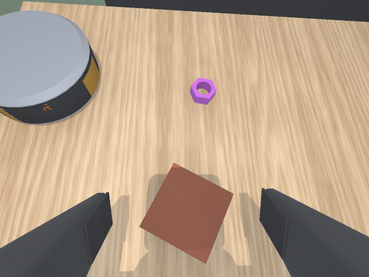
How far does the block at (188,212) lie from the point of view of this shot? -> 0.114 m.
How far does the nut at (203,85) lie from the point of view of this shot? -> 0.185 m.
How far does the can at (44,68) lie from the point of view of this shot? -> 0.142 m.
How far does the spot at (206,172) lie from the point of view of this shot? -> 0.162 m.
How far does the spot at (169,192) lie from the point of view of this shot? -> 0.116 m.
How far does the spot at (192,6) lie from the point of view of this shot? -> 0.546 m.
